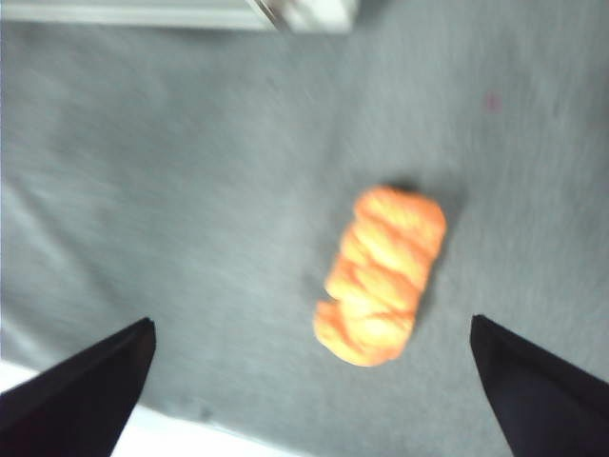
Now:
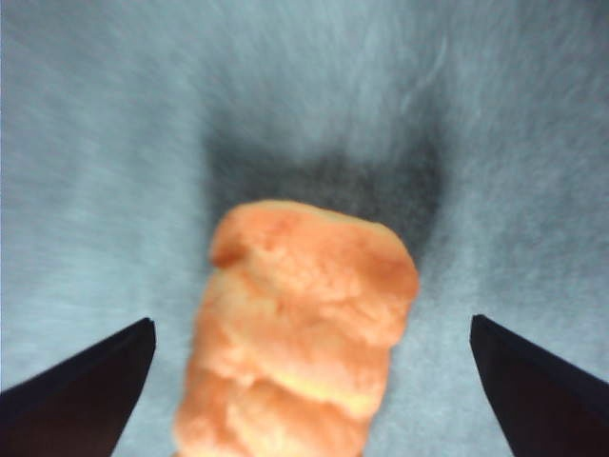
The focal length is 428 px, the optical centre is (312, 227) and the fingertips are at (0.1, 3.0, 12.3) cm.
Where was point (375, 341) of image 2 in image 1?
[424, 247]
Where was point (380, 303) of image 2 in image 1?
[428, 231]
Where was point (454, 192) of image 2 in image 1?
[471, 202]
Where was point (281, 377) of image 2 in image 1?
[382, 260]
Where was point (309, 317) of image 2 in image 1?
[396, 234]
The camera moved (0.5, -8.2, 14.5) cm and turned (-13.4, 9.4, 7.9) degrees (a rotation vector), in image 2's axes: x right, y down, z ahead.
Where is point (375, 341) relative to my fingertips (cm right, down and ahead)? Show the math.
Same point in image 1: (424, 247)
Lens distortion: small
With the camera's turn undone = (424, 247) rotated by (13.4, -9.4, -7.9) degrees = (348, 136)
Shift in y = 136 - 341 = -205 px
Pixels from centre = 136 - 227 = -91 px
Depth = (focal length · move down - pixels from centre · move ahead) / shift = (428 · (-8.2) - (-91) · 14.5) / (-205) = (-3509.6 - (-1319.5)) / (-205) = -2190.1 / (-205) = 10.7 cm
Right of the camera = (x - centre x) · depth / focal length = (375 - 312) · 10.7 / 428 = 1.6 cm
Down from the camera = (y - centre y) · depth / focal length = (341 - 227) · 10.7 / 428 = 2.9 cm
Offset = (right, down, depth) - fingertips = (1.6, 2.9, 10.7) - (0.1, 3.0, 12.3) = (1.5, -0.1, -1.6) cm
If I closed now, would that point be between the fingertips? yes
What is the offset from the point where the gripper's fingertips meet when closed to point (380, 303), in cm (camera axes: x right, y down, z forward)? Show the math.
Same point in image 1: (428, 231)
Lens distortion: small
With the camera's turn undone = (428, 231) rotated by (13.4, -9.4, -7.9) degrees = (350, 119)
Shift in y = 119 - 303 = -184 px
Pixels from centre = 119 - 227 = -108 px
Depth = (focal length · move down - pixels from centre · move ahead) / shift = (428 · (-8.2) - (-108) · 14.5) / (-184) = (-3509.6 - (-1566)) / (-184) = -1943.6 / (-184) = 10.6 cm
Right of the camera = (x - centre x) · depth / focal length = (380 - 312) · 10.6 / 428 = 1.7 cm
Down from the camera = (y - centre y) · depth / focal length = (303 - 227) · 10.6 / 428 = 1.9 cm
Offset = (right, down, depth) - fingertips = (1.7, 1.9, 10.6) - (0.1, 3.0, 12.3) = (1.6, -1.1, -1.7) cm
If I closed now, would that point be between the fingertips? maybe
